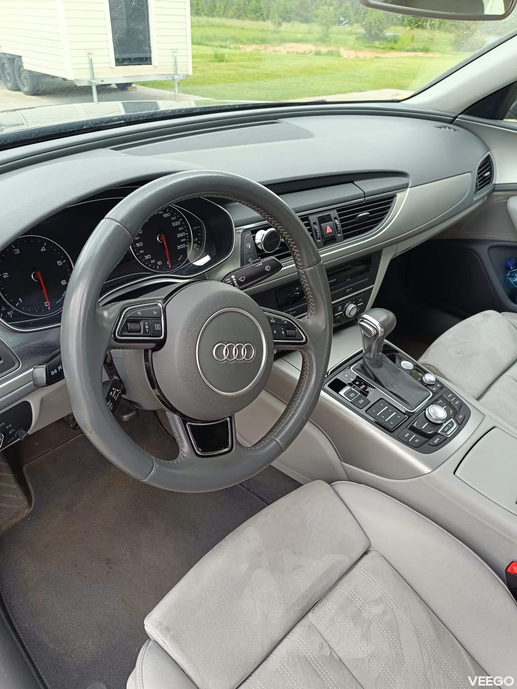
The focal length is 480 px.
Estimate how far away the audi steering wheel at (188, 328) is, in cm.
58.9
